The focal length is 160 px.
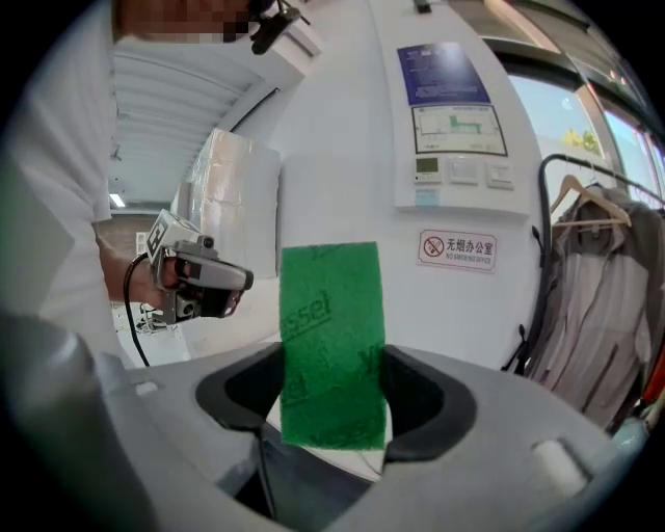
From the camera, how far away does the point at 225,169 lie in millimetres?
577

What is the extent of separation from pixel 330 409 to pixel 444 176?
0.605 metres

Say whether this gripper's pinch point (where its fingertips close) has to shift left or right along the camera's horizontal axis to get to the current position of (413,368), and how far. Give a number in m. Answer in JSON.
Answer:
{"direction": "right", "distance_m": 0.048}

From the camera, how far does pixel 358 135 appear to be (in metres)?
0.571

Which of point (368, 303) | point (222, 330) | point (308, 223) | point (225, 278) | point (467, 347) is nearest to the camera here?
point (368, 303)

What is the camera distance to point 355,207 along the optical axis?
608mm

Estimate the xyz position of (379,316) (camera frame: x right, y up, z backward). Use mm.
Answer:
(31, -35, -101)

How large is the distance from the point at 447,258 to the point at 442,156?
1.100ft

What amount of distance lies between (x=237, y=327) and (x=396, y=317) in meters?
0.602

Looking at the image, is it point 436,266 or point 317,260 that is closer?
point 317,260

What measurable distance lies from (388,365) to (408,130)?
0.693 m

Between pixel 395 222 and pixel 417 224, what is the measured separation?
78mm

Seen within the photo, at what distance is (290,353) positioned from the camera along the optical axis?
102 millimetres

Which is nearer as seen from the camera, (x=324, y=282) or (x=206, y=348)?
(x=324, y=282)

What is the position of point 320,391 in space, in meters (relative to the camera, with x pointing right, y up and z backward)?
(-0.009, -0.089, -0.093)

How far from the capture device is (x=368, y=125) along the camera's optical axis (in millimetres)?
540

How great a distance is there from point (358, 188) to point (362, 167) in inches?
3.65

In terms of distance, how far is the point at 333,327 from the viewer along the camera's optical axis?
10.4 cm

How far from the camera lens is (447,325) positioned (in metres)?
0.430

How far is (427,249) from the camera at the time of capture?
1.566ft

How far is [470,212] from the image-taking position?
38.6 cm

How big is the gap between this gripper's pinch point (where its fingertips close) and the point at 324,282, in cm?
4.1

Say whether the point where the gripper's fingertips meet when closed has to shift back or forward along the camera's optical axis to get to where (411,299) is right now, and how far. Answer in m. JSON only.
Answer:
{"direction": "forward", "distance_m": 0.391}

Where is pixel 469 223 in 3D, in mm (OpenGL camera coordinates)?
(423, 127, -390)

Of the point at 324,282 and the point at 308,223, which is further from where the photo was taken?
the point at 308,223

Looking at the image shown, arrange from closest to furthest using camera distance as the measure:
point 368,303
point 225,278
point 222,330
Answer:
point 368,303 → point 225,278 → point 222,330

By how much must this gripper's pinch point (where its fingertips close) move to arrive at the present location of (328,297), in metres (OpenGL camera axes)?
(0.004, 0.030, -0.003)
